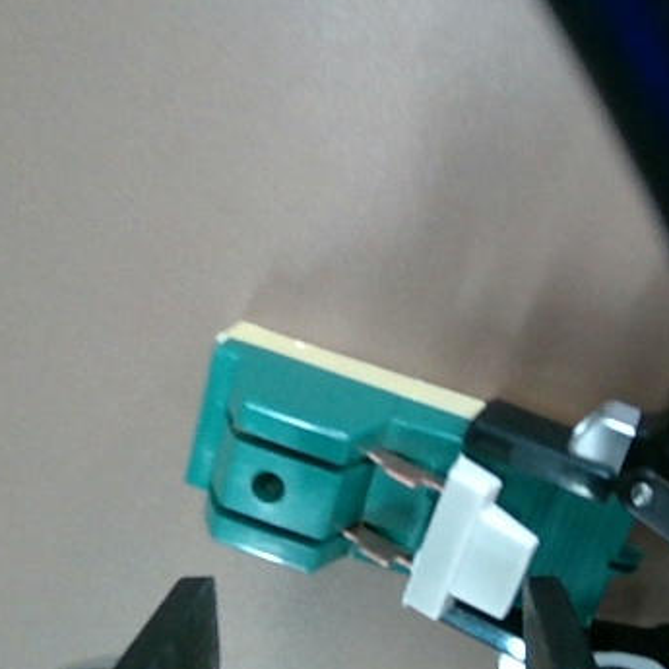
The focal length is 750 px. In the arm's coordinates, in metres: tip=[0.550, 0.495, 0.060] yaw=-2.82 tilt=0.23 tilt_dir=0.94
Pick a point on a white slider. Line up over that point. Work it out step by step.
White slider: at (472, 538)
Spot straight below the gripper: (391, 559)
Gap right in the picture ≈ 0.021 m
Gap up in the picture ≈ 0.011 m
Picture right, in the arm's axes = (cos(yaw), sin(yaw)) = (cos(-2.82), sin(-2.82)) = (-0.949, -0.316)
Picture up, in the arm's axes = (-sin(yaw), cos(yaw)) = (0.316, -0.949)
Move = gap right × picture right + gap up × picture up = 0.021 × (-0.949, -0.316) + 0.011 × (0.316, -0.949) = (-0.016, -0.017) m
New position = tip + move = (0.550, 0.495) + (-0.016, -0.017) = (0.534, 0.478) m
Length of the move = √((-0.016)² + (-0.017)²) = 0.023 m
Lined up already (within 0.02 m)? 0.023 ≥ 0.02, so no
